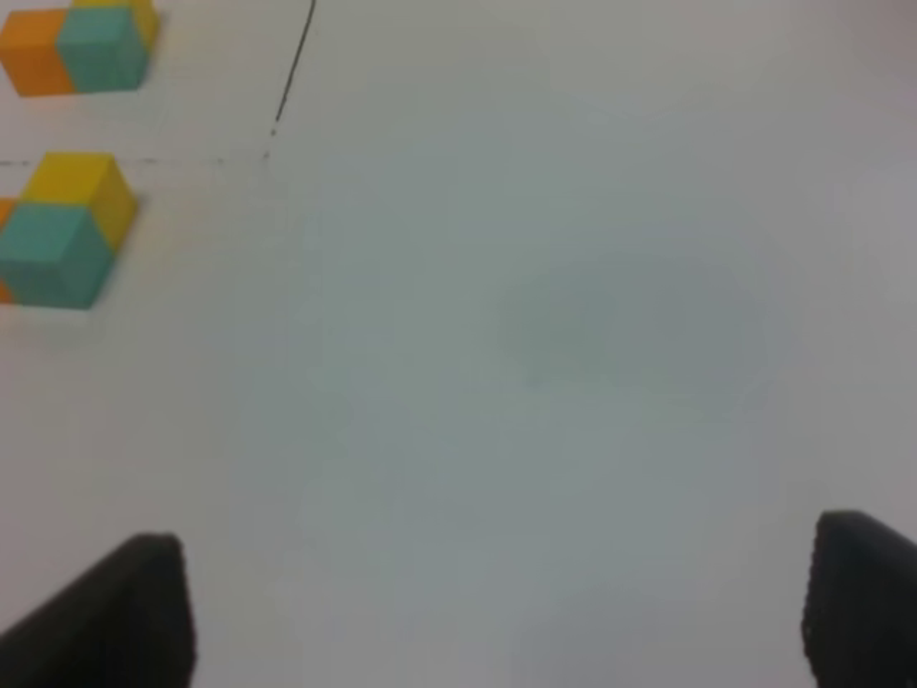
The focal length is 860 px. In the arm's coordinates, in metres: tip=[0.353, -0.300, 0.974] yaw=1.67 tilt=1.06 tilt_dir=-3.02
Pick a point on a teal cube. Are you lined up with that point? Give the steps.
Teal cube: at (50, 251)
Going straight down, the gripper lands: below the image
Error right in the image ≈ -0.203 m
Error up in the image ≈ 0.244 m
Image right, in the arm's axes = (cos(yaw), sin(yaw)) = (cos(1.67), sin(1.67)) = (-0.099, 0.995)
Image up, in the arm's axes = (-sin(yaw), cos(yaw)) = (-0.995, -0.099)
Move = error right × image right + error up × image up = -0.203 × (-0.099, 0.995) + 0.244 × (-0.995, -0.099) = (-0.223, -0.226) m
Goal = tip + move = (0.353, -0.300) + (-0.223, -0.226) = (0.130, -0.526) m
Length of the move = √((-0.223)² + (-0.226)²) = 0.317 m
Lined up (within 0.02 m)? 0.317 ≥ 0.02, so no
